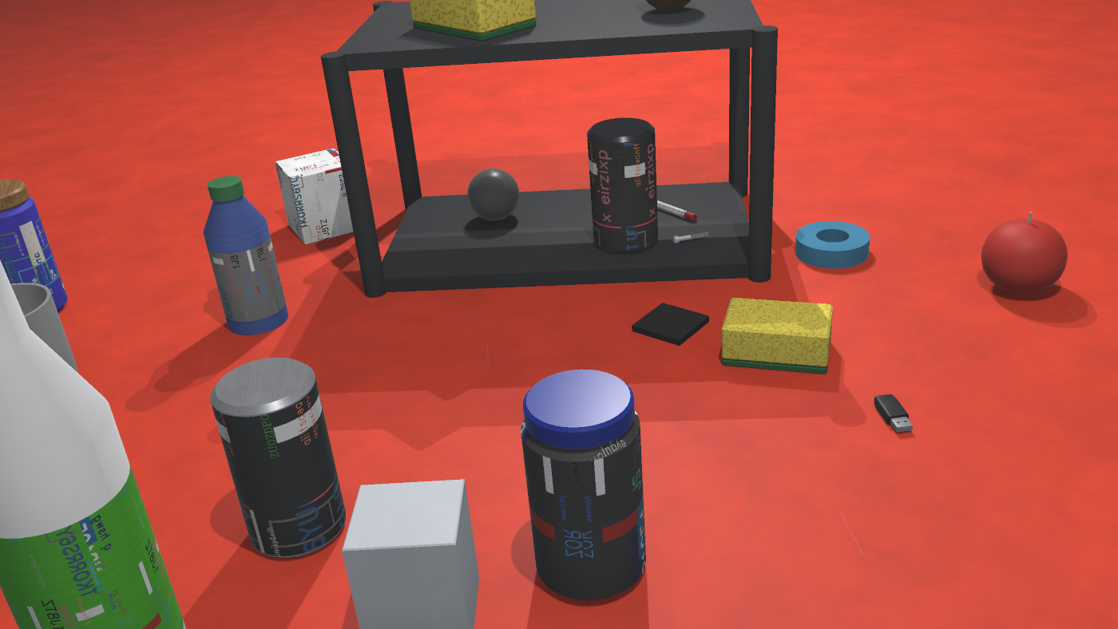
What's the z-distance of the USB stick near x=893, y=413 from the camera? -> roughly 76.2 cm
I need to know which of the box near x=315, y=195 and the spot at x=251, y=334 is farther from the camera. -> the box near x=315, y=195
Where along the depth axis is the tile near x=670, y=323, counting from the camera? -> roughly 91.0 cm
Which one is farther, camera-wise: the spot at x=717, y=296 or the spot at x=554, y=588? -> the spot at x=717, y=296
